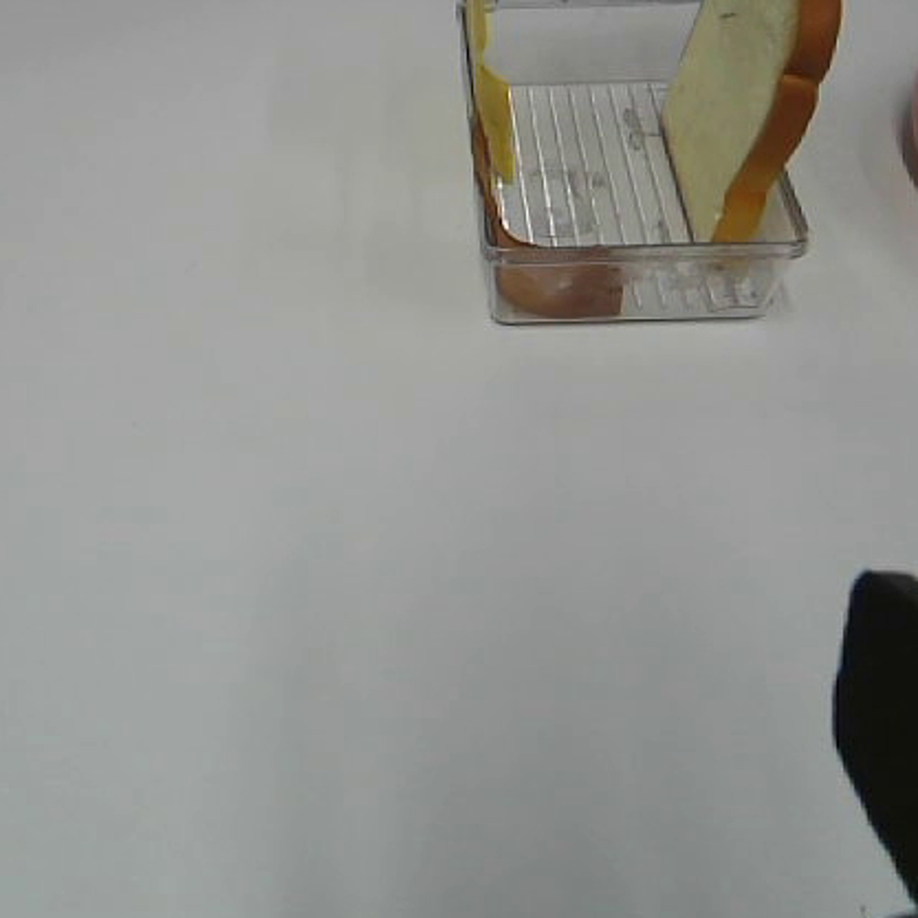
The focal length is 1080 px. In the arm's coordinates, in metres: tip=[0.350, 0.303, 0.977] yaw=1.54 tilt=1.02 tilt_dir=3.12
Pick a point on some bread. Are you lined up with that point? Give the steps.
Bread: at (758, 53)
Spot straight below the gripper: below the image
Offset right in the image ≈ 0.145 m
Offset up in the image ≈ 0.327 m
Image right, in the arm's axes = (cos(yaw), sin(yaw)) = (cos(1.54), sin(1.54)) = (0.031, 1.000)
Image up, in the arm's axes = (-sin(yaw), cos(yaw)) = (-1.000, 0.031)
Move = offset right * image right + offset up * image up = 0.145 * (0.031, 1.000) + 0.327 * (-1.000, 0.031) = (-0.323, 0.155) m
Target = tip + move = (0.350, 0.303) + (-0.323, 0.155) = (0.027, 0.458) m
Distance to move = sqrt((-0.323)^2 + 0.155^2) = 0.358 m
Lined up (within 0.02 m)? 0.358 >= 0.02, so no
